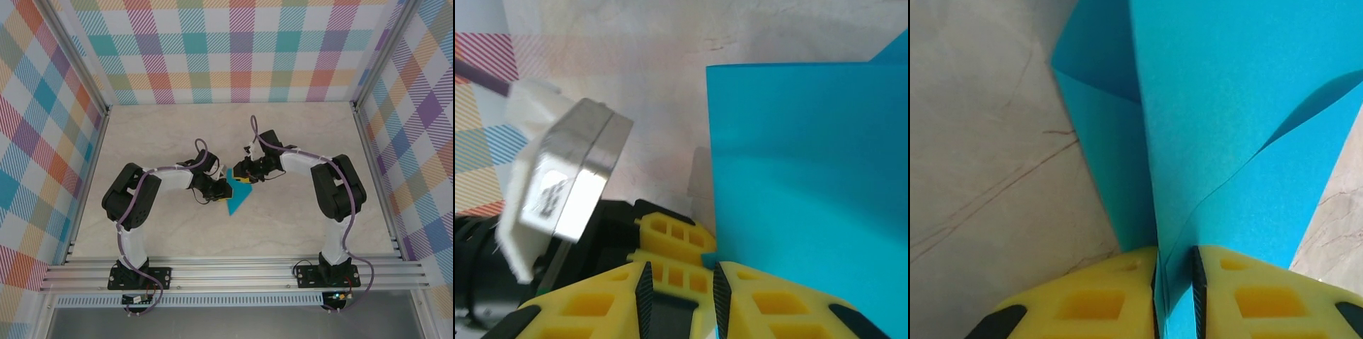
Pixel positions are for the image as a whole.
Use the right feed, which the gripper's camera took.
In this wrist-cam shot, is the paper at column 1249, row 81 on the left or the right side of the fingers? Right
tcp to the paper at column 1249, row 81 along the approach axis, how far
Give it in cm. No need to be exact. Roughly 2 centimetres
